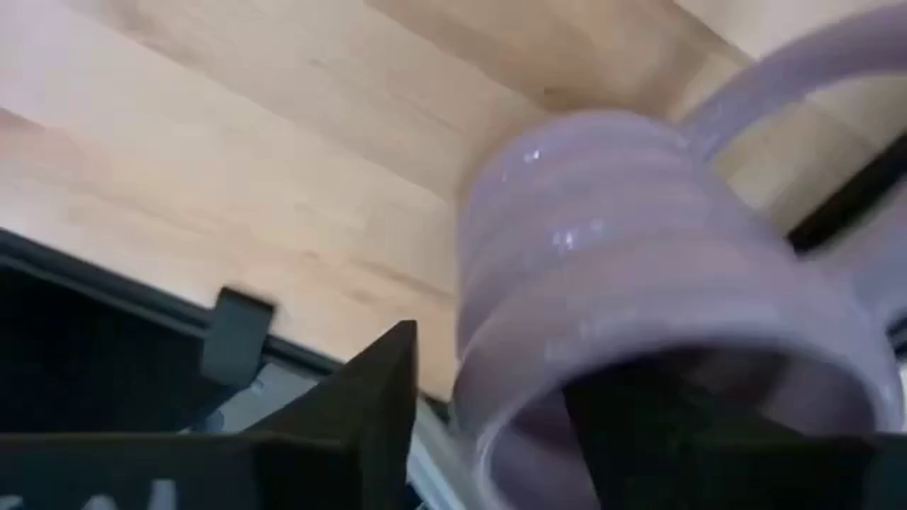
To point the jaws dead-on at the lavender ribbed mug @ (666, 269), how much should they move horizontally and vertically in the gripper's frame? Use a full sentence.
Getting the TCP in line with the lavender ribbed mug @ (666, 269) takes 25 mm to the right and 28 mm up.
